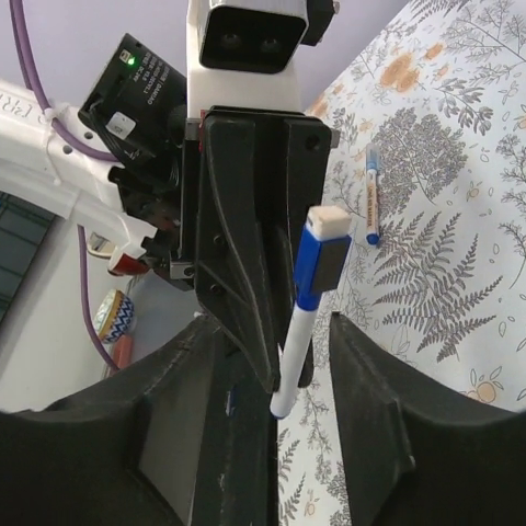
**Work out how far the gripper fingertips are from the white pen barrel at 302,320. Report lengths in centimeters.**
1.4 centimeters.

